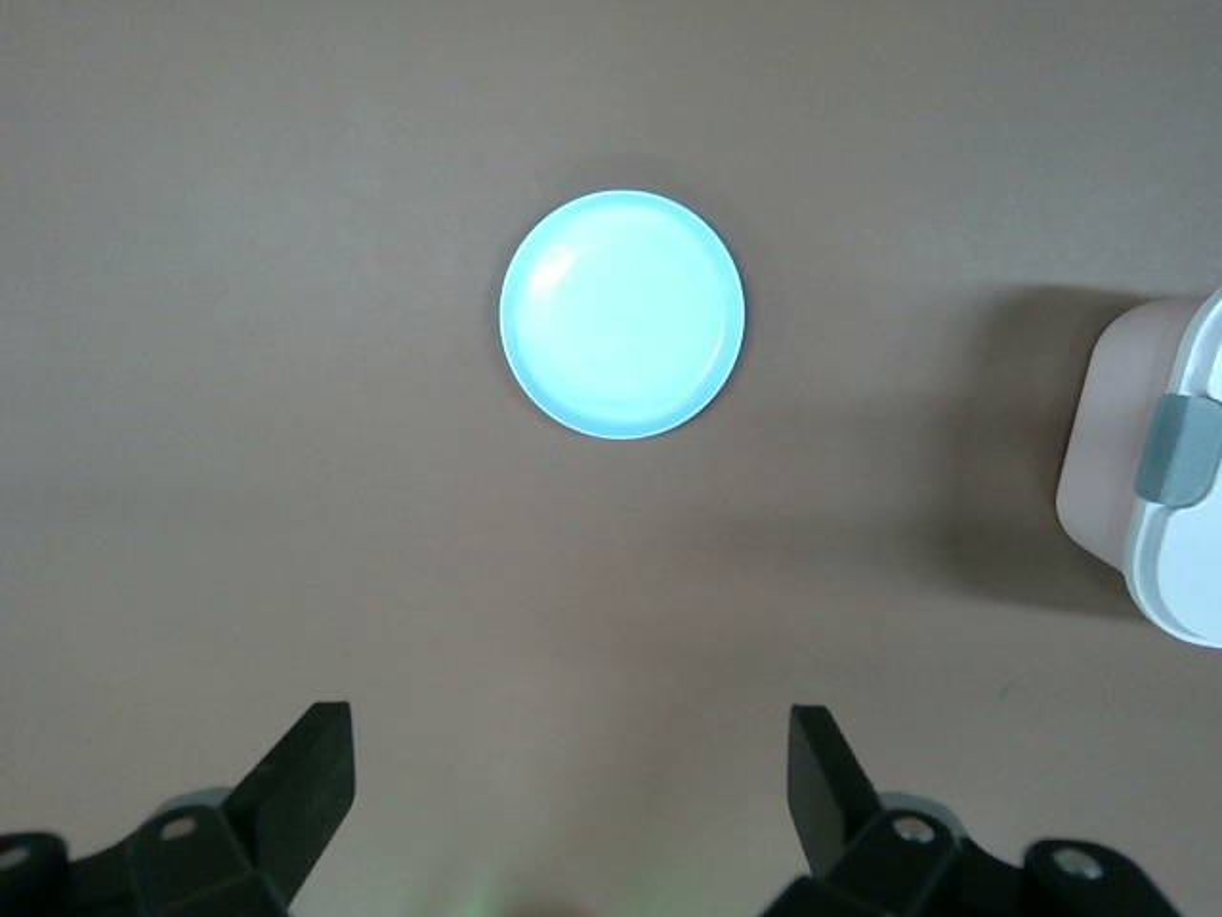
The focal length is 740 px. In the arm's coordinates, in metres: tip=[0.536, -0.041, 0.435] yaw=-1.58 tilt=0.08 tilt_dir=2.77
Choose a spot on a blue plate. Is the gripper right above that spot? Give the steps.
Blue plate: pixel (621, 297)
Where the gripper would land: (619, 456)
Offset right in the image: about 0.004 m
Offset up in the image: about 0.126 m
Image right, in the arm's axes = (cos(yaw), sin(yaw)) = (cos(-1.58), sin(-1.58)) = (-0.009, -1.000)
Image up, in the arm's axes = (-sin(yaw), cos(yaw)) = (1.000, -0.009)
Move = offset right * image right + offset up * image up = 0.004 * (-0.009, -1.000) + 0.126 * (1.000, -0.009) = (0.126, -0.005) m
Target = tip + move = (0.536, -0.041) + (0.126, -0.005) = (0.662, -0.046) m
Distance to move = sqrt(0.126^2 + (-0.005)^2) = 0.126 m
Lined up (within 0.02 m)? 0.126 >= 0.02, so no
